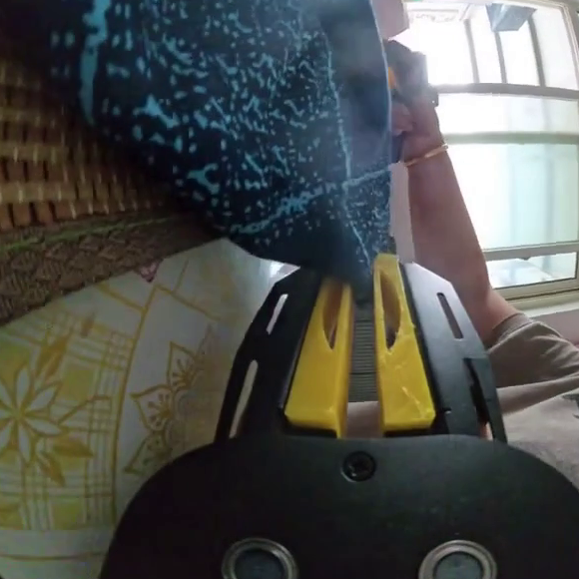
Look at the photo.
| closer one (the spot at (292,404), the spot at (369,492)) | the spot at (369,492) |
| camera-to-spot at (356,454) distance | 5.2 cm |
| camera depth of the spot at (341,460) | 5.2 cm |
